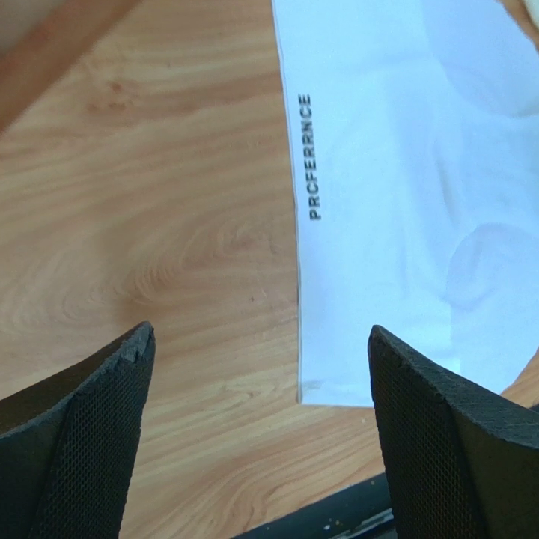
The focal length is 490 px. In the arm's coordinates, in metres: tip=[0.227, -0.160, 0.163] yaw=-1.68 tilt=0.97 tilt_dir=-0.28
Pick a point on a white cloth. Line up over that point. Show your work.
White cloth: at (433, 111)
Spot straight below the gripper: (202, 322)
Offset right in the image: about 0.157 m
Offset up in the image: about 0.147 m
Image right, in the arm's axes = (cos(yaw), sin(yaw)) = (cos(-1.68), sin(-1.68)) = (-0.109, -0.994)
Image up, in the arm's axes = (-sin(yaw), cos(yaw)) = (0.994, -0.109)
Move = offset right * image right + offset up * image up = 0.157 * (-0.109, -0.994) + 0.147 * (0.994, -0.109) = (0.129, -0.172) m
New position = tip + move = (0.227, -0.160) + (0.129, -0.172) = (0.356, -0.332) m
Distance to move = sqrt(0.129^2 + (-0.172)^2) = 0.215 m
Lined up to begin with (within 0.02 m)? 0.215 >= 0.02, so no
